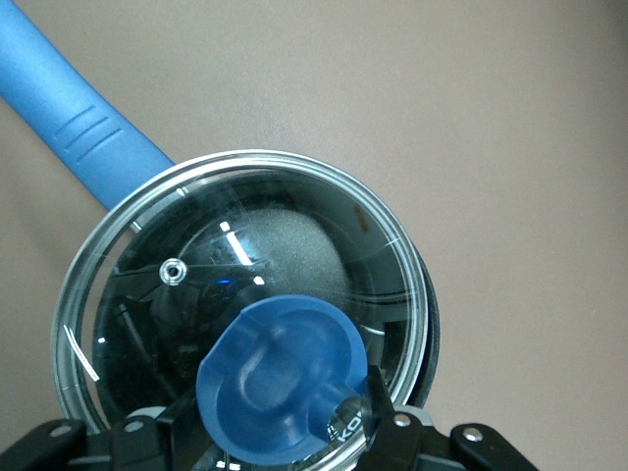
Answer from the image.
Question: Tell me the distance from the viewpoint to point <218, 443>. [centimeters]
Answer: 12.7 centimeters

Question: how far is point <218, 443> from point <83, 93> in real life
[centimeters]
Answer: 15.1 centimeters

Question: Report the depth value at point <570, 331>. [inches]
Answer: 12.1 inches

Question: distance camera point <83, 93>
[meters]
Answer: 0.161 meters

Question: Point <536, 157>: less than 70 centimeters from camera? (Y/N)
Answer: Y

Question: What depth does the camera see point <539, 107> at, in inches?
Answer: 11.8 inches

